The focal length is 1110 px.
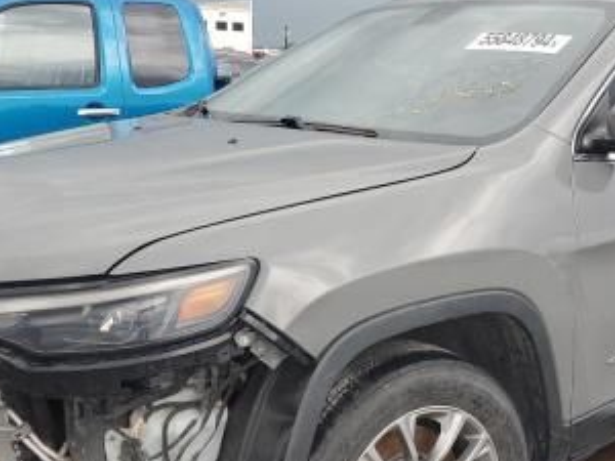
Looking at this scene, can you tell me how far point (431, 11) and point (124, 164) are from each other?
57.9 inches

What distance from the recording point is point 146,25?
7065 millimetres

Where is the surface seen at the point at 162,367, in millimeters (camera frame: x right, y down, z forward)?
(-303, 291, 2358)

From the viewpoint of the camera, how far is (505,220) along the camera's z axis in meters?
2.88

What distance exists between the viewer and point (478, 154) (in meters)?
2.97

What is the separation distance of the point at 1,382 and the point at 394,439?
37.8 inches

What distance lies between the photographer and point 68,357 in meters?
2.36

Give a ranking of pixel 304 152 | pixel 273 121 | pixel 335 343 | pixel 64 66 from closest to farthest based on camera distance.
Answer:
pixel 335 343
pixel 304 152
pixel 273 121
pixel 64 66

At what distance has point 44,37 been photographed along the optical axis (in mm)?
6763

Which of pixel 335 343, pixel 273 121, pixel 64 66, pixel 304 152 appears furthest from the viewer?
pixel 64 66

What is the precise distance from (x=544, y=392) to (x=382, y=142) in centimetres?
84

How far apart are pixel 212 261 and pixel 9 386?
51 centimetres

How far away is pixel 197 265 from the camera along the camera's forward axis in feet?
8.07

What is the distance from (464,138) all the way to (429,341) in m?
0.58

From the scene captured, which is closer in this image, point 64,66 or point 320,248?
point 320,248

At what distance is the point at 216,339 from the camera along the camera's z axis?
2390 mm

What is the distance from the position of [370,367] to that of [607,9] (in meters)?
1.51

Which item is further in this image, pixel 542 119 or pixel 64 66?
pixel 64 66

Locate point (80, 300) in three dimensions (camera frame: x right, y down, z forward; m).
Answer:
(-0.48, 0.15, 2.42)

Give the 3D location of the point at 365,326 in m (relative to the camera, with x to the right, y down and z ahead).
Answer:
(0.14, 0.23, 2.59)

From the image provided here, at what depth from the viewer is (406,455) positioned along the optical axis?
2780 millimetres

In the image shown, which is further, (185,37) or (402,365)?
(185,37)

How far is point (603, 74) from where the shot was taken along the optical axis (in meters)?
3.22
